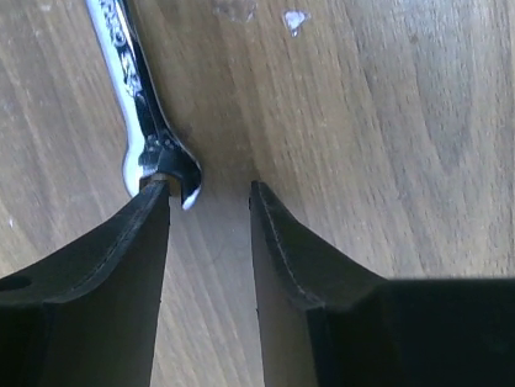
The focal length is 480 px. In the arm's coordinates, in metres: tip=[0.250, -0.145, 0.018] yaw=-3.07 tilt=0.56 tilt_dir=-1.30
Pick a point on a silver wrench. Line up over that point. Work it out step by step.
Silver wrench: at (157, 155)
Going straight down, the gripper lands at: (208, 188)
Gap right in the picture ~ -0.014 m
Gap up in the picture ~ 0.012 m
Picture right, in the arm's axes = (cos(yaw), sin(yaw)) = (cos(-3.07), sin(-3.07)) = (-0.997, -0.072)
Picture up, in the arm's axes = (-sin(yaw), cos(yaw)) = (0.072, -0.997)
Move = gap right * picture right + gap up * picture up = -0.014 * (-0.997, -0.072) + 0.012 * (0.072, -0.997) = (0.015, -0.011) m
Target = tip + move = (0.250, -0.145) + (0.015, -0.011) = (0.265, -0.156) m
Distance to move = sqrt(0.015**2 + (-0.011)**2) = 0.019 m
Lined up before the move (within 0.02 m)? 0.019 < 0.02, so yes
